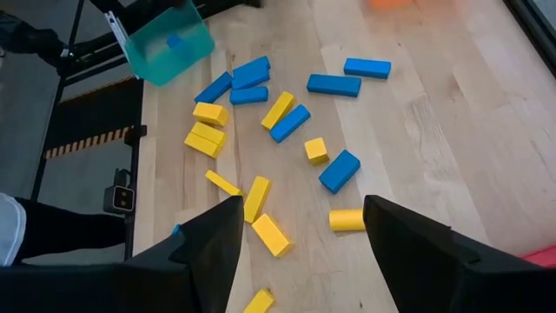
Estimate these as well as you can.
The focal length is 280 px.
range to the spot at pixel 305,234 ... 428 mm
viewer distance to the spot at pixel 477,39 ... 449 mm
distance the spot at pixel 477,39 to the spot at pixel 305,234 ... 417 mm
